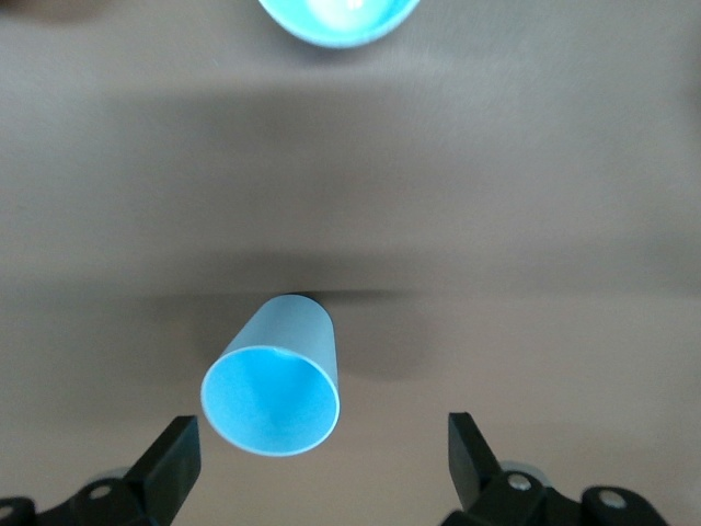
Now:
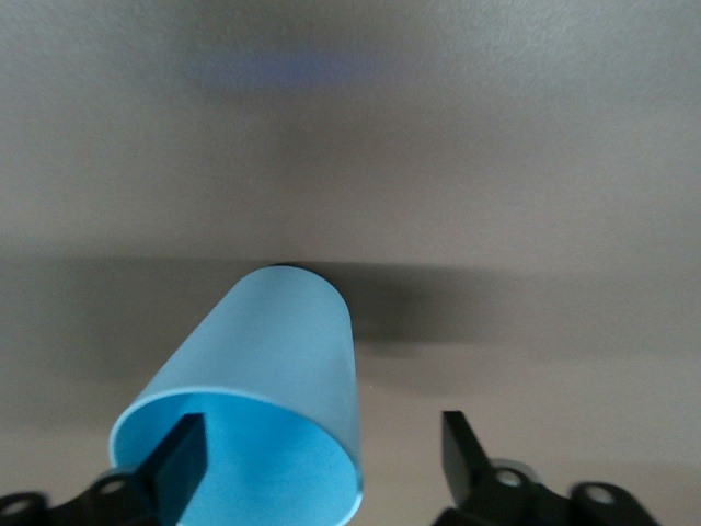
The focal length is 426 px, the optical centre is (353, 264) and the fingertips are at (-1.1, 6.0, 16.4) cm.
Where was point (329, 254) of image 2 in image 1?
[322, 284]
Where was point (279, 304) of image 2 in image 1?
[291, 313]
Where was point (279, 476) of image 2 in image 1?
[293, 419]
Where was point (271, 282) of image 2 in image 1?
[283, 303]
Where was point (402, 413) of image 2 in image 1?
[372, 395]
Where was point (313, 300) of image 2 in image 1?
[311, 312]
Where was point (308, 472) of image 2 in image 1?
[310, 414]
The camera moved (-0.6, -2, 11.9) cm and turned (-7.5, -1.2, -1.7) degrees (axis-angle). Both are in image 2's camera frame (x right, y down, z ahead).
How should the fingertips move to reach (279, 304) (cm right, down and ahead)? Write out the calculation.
Match in image 1: (291, 313)
Lens distortion: small
With the camera's turn undone = (291, 313) rotated by (7.5, 1.2, 1.7) degrees = (300, 255)
Parallax in y = 255 - 304 = -49 px
Pixels from centre = 255 - 264 = -9 px
Depth = (focal length * move down - pixels from centre * move ahead) / parallax = (426 * (-2) - (-9) * 11.9) / (-49) = (-852 - (-107.1)) / (-49) = -744.9 / (-49) = 15.2 cm
Right of the camera = (x - centre x) * depth / focal length = (279 - 353) * 15.2 / 426 = -2.6 cm
Down from the camera = (y - centre y) * depth / focal length = (304 - 264) * 15.2 / 426 = 1.4 cm
From the fingertips = (right, down, depth) - fingertips = (-2.6, 1.4, 15.2) - (-1.1, 6.0, 16.4) = (-1.5, -4.6, -1.2) cm
Between the fingers? no
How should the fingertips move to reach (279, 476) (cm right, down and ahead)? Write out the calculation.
Match in image 1: (293, 419)
Lens distortion: small
With the camera's turn undone = (293, 419) rotated by (7.5, 1.2, 1.7) degrees = (301, 356)
Parallax in y = 356 - 476 = -120 px
Pixels from centre = 356 - 264 = 92 px
Depth = (focal length * move down - pixels from centre * move ahead) / parallax = (426 * (-2) - 92 * 11.9) / (-120) = (-852 - 1094.8) / (-120) = -1946.8 / (-120) = 16.2 cm
Right of the camera = (x - centre x) * depth / focal length = (279 - 353) * 16.2 / 426 = -2.8 cm
Down from the camera = (y - centre y) * depth / focal length = (476 - 264) * 16.2 / 426 = 8.1 cm
From the fingertips = (right, down, depth) - fingertips = (-2.8, 8.1, 16.2) - (-1.1, 6.0, 16.4) = (-1.7, 2.1, -0.2) cm
Between the fingers? no
